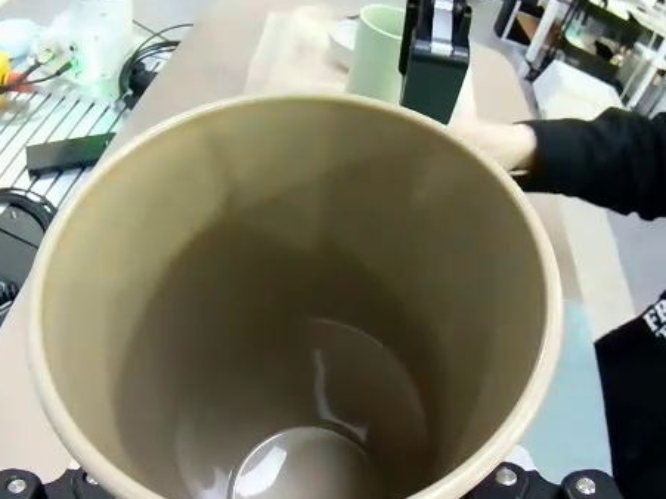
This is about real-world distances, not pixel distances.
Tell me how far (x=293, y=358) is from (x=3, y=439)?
327 mm

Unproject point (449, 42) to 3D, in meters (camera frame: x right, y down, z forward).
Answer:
(0.052, -0.091, 0.221)

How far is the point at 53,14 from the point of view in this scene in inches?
94.38

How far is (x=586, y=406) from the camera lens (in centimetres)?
50.5

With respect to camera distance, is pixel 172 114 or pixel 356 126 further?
pixel 172 114

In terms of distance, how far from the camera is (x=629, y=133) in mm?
500

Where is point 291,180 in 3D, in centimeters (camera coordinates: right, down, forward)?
(-0.9, -1.6, 12.3)

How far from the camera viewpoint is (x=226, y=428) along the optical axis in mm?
156

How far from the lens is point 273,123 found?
0.112 m

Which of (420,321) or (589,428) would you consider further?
(589,428)

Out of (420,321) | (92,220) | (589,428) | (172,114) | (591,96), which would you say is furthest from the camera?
(591,96)

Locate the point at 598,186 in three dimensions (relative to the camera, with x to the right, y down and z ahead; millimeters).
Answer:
(280, -65, 514)

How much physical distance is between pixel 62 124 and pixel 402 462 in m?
0.839

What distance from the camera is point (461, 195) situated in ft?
0.356

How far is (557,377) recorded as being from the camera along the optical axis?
521 mm

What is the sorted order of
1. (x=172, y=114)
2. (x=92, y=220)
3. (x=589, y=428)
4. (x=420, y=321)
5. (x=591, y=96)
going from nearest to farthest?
(x=92, y=220), (x=420, y=321), (x=589, y=428), (x=172, y=114), (x=591, y=96)

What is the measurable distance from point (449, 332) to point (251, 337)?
0.058 metres

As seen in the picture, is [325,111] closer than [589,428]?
Yes

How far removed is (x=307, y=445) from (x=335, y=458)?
1.0 cm

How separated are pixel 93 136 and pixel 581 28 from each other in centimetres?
279.1

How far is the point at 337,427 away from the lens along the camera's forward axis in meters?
0.171

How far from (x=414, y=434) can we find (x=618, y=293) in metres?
2.108

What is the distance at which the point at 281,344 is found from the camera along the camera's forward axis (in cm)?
16.1
